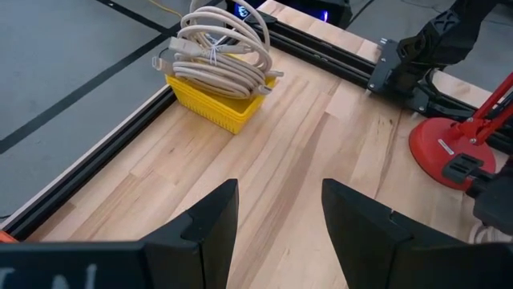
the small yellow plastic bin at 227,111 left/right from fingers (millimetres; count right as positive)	-60
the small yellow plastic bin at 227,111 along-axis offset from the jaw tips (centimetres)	30
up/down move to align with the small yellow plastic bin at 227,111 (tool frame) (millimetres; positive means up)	-31
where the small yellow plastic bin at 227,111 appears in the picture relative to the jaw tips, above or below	above
